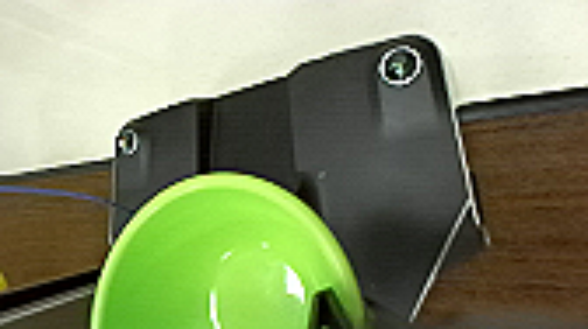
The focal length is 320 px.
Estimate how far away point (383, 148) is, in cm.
44.0
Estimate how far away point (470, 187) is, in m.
0.390
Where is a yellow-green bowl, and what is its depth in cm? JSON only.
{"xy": [218, 264], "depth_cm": 17.4}
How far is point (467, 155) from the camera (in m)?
0.447
